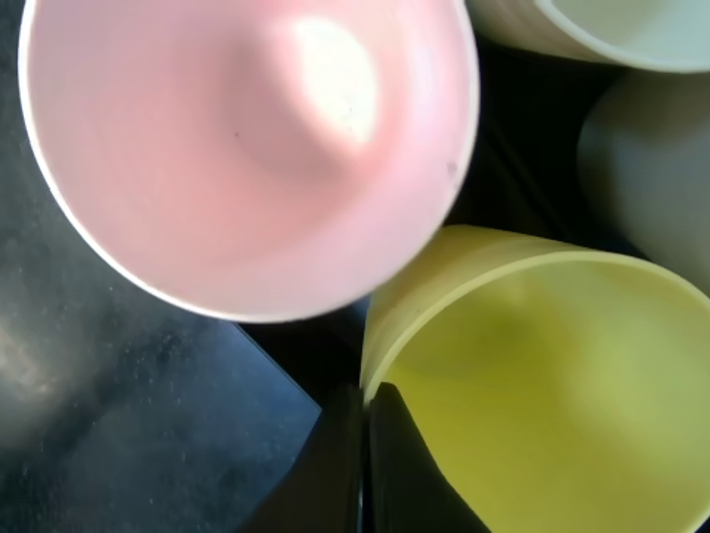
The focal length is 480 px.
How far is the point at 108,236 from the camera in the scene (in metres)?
0.084

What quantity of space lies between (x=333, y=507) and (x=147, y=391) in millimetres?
157

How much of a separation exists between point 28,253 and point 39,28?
12.8 cm

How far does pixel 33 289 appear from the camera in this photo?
17.8 cm

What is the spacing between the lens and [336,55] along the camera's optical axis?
138mm

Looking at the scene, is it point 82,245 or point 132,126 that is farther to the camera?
point 82,245

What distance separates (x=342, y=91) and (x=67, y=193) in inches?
3.36

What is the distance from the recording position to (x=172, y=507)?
0.692ft

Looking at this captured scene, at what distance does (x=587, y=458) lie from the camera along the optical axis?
12.6 centimetres

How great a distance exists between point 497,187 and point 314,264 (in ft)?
0.312

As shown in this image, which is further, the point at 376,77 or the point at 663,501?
the point at 376,77

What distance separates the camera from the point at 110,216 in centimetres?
8.6

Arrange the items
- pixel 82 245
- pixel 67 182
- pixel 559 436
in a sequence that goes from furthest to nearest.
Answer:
pixel 82 245 → pixel 559 436 → pixel 67 182

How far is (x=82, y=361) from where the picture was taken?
0.616 ft

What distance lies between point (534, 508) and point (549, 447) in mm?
19

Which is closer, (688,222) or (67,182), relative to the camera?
(67,182)

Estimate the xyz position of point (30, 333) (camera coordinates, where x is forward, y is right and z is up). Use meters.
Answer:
(0.183, -0.128, -0.027)

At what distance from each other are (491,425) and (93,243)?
0.118 metres

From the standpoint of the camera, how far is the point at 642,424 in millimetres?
121

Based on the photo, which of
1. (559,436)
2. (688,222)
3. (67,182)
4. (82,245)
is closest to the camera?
(67,182)

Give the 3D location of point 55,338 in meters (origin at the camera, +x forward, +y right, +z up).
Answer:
(0.184, -0.118, -0.028)

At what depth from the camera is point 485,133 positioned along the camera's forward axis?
0.163 meters

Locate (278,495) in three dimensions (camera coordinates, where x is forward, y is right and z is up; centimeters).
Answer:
(6.3, -1.0, -3.0)
